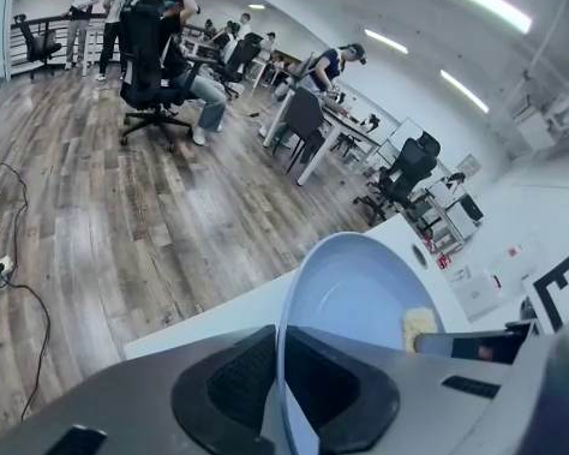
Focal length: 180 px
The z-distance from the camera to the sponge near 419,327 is 6.4 inches.
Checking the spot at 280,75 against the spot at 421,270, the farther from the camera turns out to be the spot at 280,75.
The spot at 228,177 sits 55.1 inches from the camera.
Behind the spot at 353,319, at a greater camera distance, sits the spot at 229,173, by 50.7 inches.
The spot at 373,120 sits 160.0 inches from the camera.
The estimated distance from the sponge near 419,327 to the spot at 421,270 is 8.7 inches.
